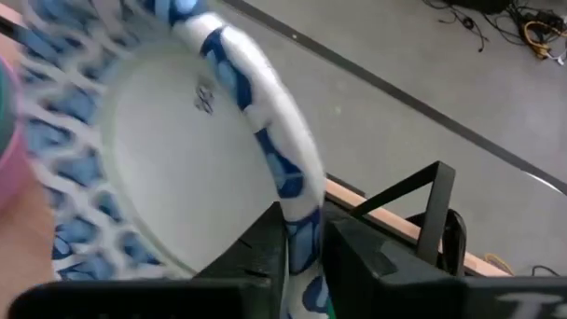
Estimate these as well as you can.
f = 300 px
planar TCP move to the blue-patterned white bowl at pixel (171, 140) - Left by 0.062 metres; up by 0.018 metres.
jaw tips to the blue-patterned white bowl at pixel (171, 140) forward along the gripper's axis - 0.040 metres.
